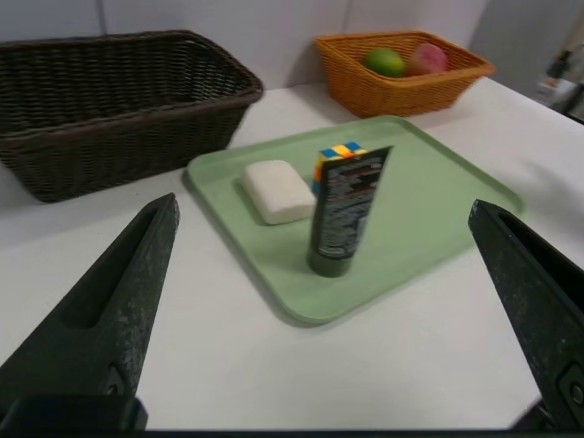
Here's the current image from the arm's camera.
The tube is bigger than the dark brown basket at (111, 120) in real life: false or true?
false
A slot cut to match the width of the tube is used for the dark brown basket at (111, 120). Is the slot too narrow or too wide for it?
too narrow
